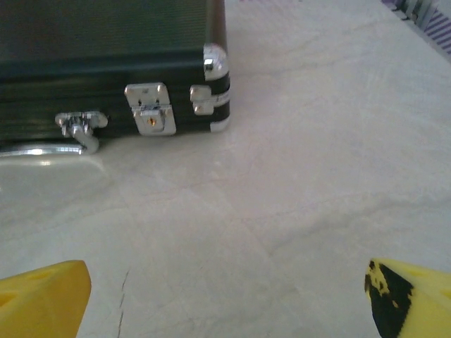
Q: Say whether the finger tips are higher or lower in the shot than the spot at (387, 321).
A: higher
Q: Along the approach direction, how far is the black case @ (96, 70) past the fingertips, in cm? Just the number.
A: 10.8
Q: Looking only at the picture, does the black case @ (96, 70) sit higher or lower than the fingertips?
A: higher
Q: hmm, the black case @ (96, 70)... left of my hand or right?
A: left
